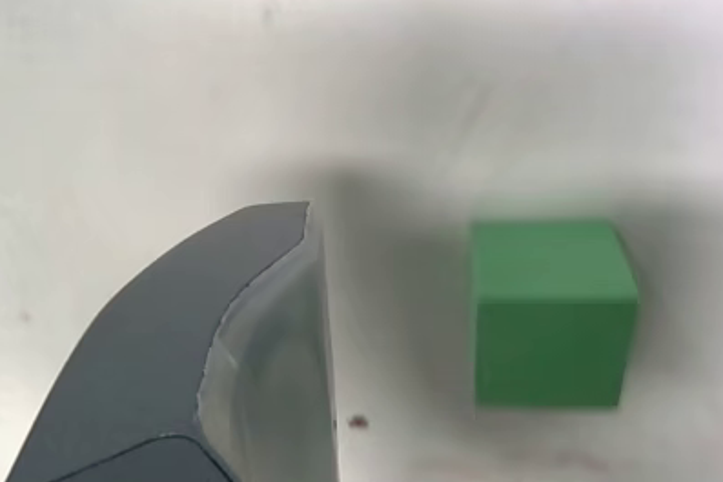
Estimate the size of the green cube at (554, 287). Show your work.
Physical span ≈ 5.3 cm
Edge pixels: (554, 220), (554, 406)
Span in pixels = 406 - 220 = 186 px
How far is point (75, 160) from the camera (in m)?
0.219
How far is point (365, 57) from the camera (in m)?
0.189
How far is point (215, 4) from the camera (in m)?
0.186
